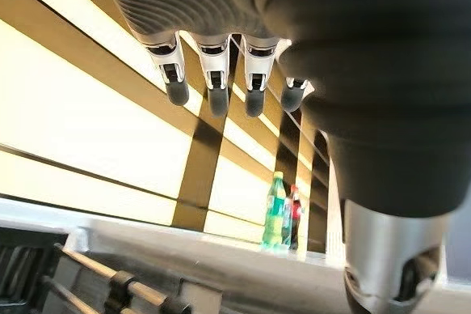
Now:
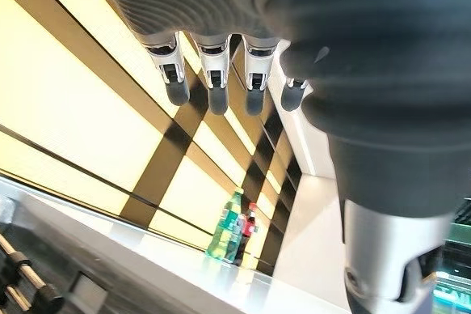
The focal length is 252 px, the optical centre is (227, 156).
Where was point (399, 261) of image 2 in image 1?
on the gripper
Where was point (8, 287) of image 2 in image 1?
[123, 311]
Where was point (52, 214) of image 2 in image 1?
[132, 232]
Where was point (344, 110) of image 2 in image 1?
on the gripper
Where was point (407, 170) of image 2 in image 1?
on the gripper
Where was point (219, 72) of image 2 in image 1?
on the gripper
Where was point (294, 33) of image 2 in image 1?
on the gripper
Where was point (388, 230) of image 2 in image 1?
on the gripper
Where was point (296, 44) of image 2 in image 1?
on the gripper
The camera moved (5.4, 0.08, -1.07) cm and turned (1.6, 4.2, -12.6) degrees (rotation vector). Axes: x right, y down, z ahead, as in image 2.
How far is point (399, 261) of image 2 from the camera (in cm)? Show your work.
Match in image 1: it moves with the camera, so can't triangulate
Depth by eye: about 8.2 cm
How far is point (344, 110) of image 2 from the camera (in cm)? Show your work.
Match in image 1: it moves with the camera, so can't triangulate
Depth by eye: about 6.2 cm
